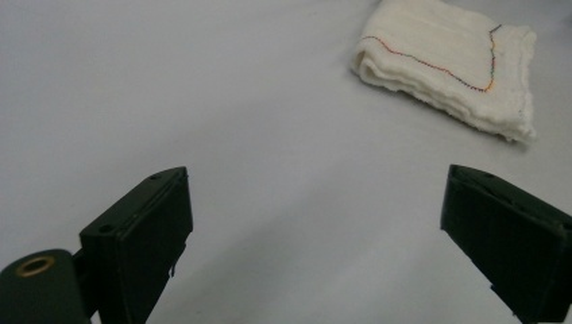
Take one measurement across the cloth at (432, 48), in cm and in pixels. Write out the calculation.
True span ~ 13.7 cm
Edge pixels: (367, 22), (529, 88)
Apparent span = sqrt((529 - 367)**2 + (88 - 22)**2) = 175 px
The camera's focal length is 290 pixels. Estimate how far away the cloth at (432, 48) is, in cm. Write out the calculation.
Depth = focal length * true span / apparent span = 290 * 13.7 / 175 = 22.7 cm
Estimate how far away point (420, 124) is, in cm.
20.5
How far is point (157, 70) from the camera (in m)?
0.208
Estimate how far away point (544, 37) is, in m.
0.302
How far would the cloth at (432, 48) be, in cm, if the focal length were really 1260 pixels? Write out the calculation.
Depth = focal length * true span / apparent span = 1260 * 13.7 / 175 = 98.6 cm
